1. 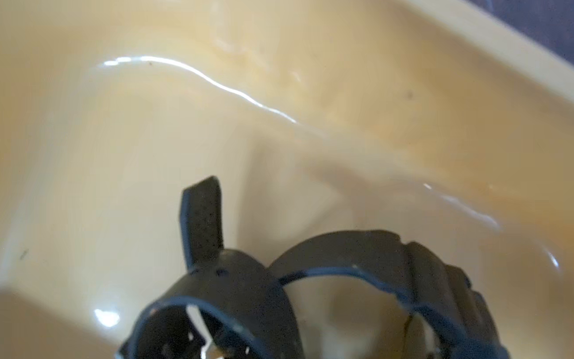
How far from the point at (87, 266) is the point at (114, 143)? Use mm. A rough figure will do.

approximately 42 millimeters

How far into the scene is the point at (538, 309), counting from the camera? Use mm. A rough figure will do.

approximately 113 millimeters

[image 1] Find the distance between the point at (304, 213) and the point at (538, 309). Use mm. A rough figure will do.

approximately 106 millimeters

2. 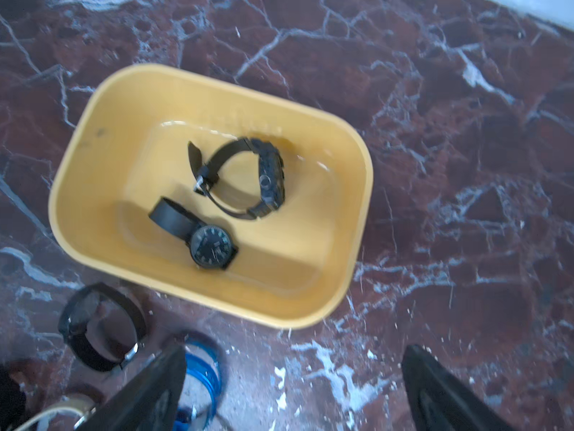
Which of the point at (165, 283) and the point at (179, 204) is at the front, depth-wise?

the point at (165, 283)

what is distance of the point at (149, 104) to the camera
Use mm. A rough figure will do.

approximately 243 millimeters

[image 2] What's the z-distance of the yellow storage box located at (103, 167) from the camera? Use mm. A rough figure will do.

approximately 232 millimeters

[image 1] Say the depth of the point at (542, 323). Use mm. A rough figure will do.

approximately 113 millimeters

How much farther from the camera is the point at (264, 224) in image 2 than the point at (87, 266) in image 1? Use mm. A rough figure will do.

141 millimeters

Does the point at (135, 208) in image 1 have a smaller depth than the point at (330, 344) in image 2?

yes

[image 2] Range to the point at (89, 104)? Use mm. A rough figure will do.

approximately 209 millimeters

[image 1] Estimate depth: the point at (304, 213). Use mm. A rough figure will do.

approximately 112 millimeters

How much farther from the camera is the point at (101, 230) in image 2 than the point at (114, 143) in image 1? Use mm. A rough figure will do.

118 millimeters

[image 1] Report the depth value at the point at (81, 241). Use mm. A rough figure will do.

approximately 112 millimeters

